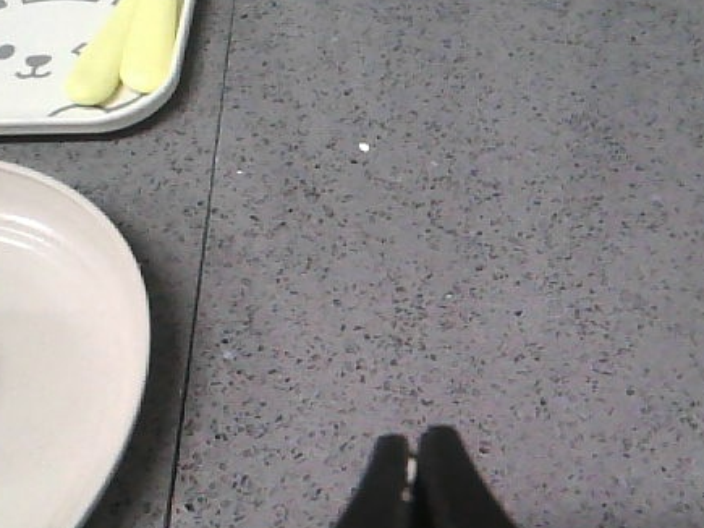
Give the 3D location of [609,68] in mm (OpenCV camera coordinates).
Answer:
(121, -92, 370)

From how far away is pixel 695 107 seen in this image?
351mm

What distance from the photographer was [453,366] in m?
0.283

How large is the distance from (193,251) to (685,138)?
0.215 meters

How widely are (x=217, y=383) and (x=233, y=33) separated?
0.634ft

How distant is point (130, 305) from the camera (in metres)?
0.282

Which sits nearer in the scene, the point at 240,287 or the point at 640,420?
the point at 640,420

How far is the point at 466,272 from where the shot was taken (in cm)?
30.7

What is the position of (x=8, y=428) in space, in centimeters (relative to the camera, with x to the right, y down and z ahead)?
(-11.7, 5.6, 28.4)

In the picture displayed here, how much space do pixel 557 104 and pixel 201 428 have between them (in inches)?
8.26

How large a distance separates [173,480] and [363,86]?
0.646ft

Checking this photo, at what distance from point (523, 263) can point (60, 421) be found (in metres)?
0.177

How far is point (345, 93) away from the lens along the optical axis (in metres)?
0.372

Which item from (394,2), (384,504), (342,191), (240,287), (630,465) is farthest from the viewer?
(394,2)

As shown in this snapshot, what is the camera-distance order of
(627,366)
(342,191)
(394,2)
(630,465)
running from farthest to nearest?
(394,2) > (342,191) > (627,366) > (630,465)

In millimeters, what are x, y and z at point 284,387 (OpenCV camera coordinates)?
(-24, 44, 284)

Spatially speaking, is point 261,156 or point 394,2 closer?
point 261,156

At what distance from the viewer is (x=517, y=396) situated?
0.275m

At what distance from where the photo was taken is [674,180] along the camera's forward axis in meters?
0.327

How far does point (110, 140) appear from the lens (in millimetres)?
364

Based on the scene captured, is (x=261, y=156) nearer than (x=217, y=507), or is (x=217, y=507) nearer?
(x=217, y=507)

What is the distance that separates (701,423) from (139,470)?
0.621 ft

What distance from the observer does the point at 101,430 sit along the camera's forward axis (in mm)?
271
